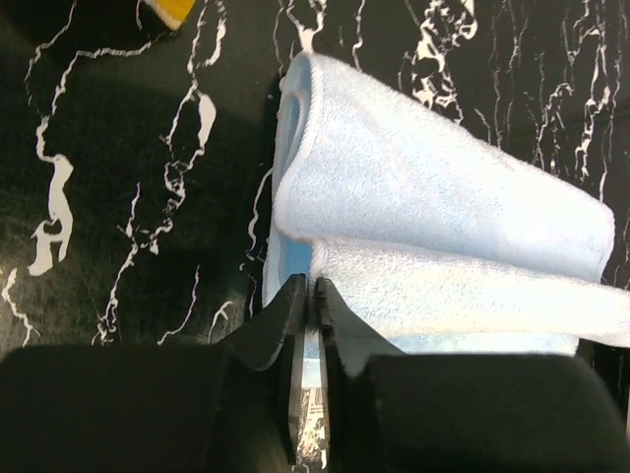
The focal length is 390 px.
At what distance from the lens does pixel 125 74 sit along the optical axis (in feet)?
0.59

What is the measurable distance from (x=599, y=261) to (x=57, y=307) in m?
0.41

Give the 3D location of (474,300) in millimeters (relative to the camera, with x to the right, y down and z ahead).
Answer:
(83, 31, 200)

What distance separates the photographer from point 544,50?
1.141 ft

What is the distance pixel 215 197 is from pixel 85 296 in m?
0.07

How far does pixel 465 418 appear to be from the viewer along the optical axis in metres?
0.03

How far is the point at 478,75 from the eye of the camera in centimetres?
30.2

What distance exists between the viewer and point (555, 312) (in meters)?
0.24

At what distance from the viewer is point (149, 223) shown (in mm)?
184

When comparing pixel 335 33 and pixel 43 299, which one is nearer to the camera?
pixel 43 299

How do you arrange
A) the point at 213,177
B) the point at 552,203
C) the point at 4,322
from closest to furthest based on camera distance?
the point at 4,322
the point at 213,177
the point at 552,203

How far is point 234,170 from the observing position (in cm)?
20.5

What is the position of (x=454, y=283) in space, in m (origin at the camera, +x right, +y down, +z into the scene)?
(0.069, 0.022, 0.191)

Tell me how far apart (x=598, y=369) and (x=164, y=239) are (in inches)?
17.28

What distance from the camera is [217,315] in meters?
0.20

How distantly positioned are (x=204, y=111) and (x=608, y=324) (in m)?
0.30

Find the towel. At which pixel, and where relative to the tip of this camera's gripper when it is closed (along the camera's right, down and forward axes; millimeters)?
[433,197], offset (77, -46, 96)

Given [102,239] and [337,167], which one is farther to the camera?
[337,167]
